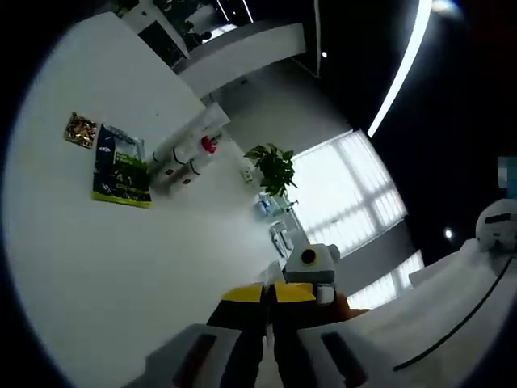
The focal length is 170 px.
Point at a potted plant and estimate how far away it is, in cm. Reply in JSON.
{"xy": [273, 162], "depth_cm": 110.3}
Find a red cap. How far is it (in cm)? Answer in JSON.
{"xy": [207, 145], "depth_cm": 29.8}
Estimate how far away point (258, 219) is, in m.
0.981
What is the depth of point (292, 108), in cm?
264.7
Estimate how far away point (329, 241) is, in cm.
236.5
